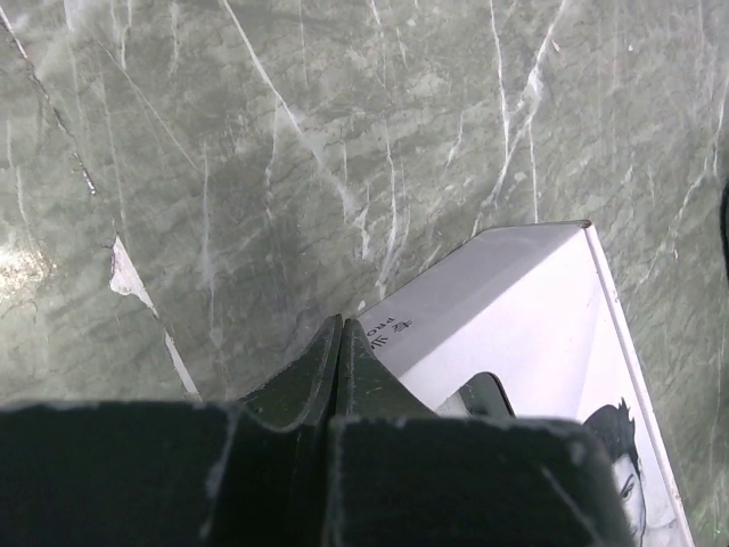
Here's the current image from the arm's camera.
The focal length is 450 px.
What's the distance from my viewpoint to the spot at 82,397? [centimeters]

The depth of the spot at 82,397 is 15 centimeters.

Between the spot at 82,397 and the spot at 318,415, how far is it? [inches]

A straight line from the spot at 318,415 to the spot at 82,397 would be 5 inches long.

